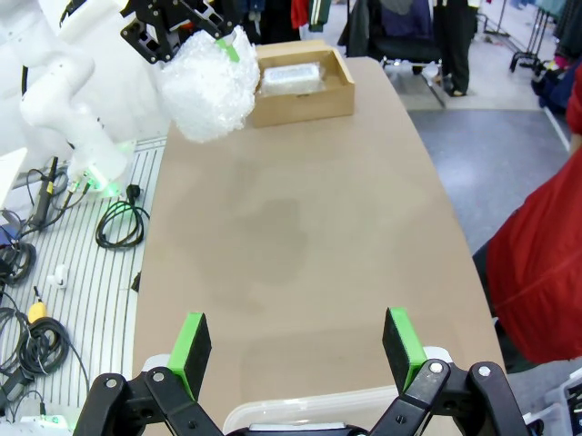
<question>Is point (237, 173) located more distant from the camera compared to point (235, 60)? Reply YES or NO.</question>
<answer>YES</answer>
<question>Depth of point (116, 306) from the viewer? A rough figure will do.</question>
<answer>around 68 cm</answer>
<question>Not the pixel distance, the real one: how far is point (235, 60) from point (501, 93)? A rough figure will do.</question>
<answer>around 294 cm</answer>
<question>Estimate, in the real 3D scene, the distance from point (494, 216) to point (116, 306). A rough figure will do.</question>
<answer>around 186 cm</answer>
